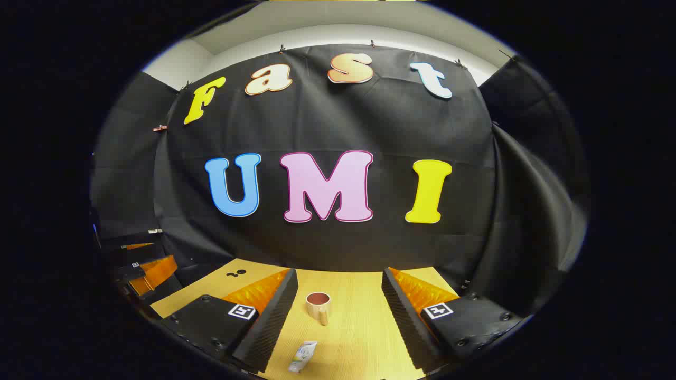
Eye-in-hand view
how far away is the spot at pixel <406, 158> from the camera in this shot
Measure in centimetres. 59 centimetres
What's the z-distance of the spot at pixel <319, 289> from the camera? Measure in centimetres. 59 centimetres
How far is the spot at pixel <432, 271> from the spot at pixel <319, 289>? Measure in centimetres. 52 centimetres
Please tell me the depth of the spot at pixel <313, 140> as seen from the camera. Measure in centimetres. 60 centimetres
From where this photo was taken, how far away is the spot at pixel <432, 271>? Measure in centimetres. 64 centimetres
